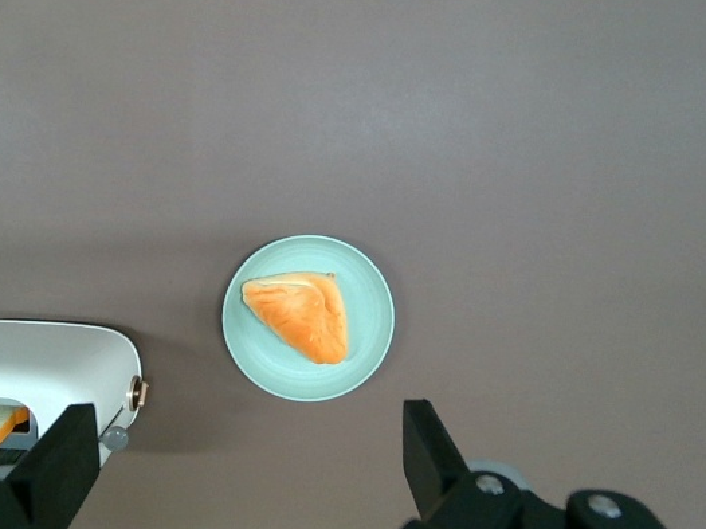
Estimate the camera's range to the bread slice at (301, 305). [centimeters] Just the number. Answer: 58.3
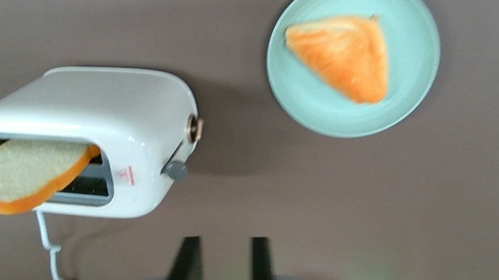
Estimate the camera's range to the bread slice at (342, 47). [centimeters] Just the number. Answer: 44.4
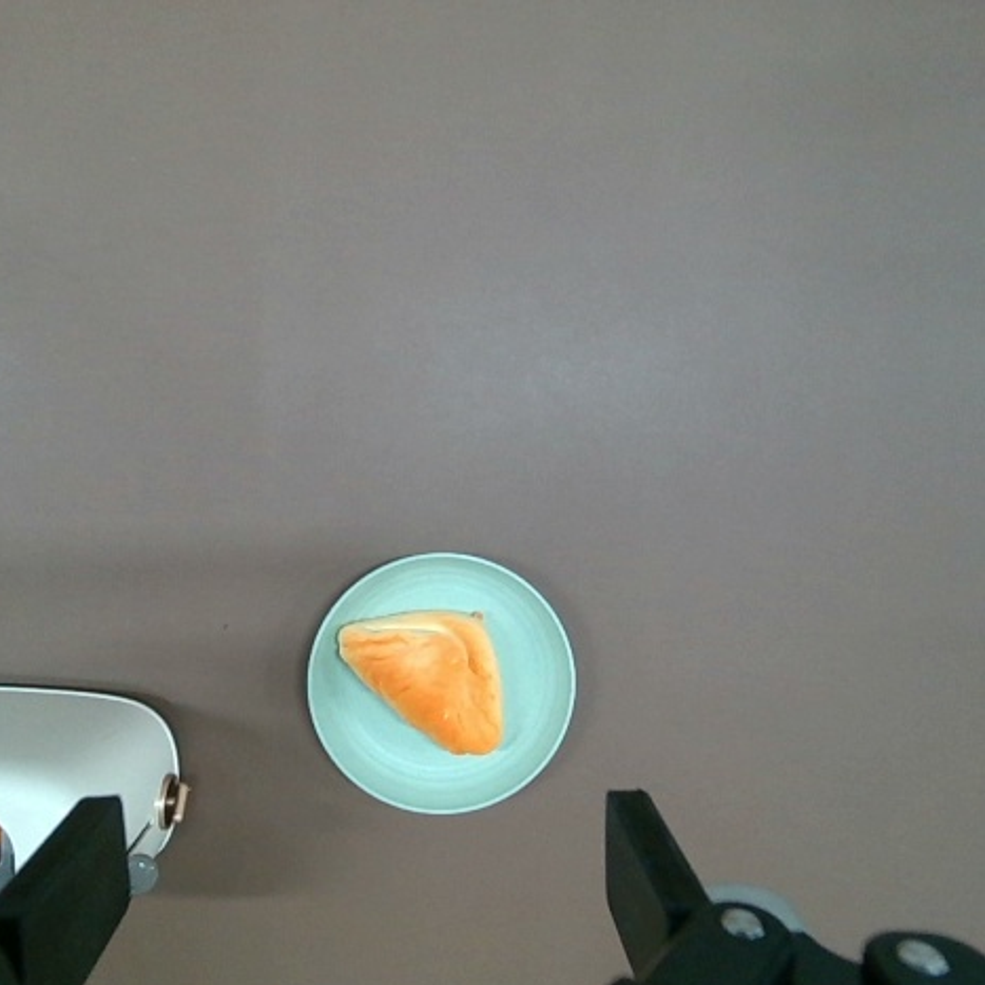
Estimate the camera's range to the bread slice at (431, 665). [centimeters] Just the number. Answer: 58.7
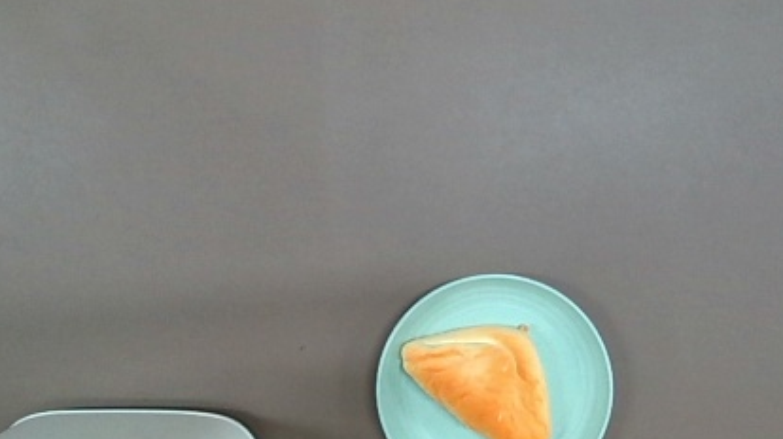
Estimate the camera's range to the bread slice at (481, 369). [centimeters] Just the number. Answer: 59.4
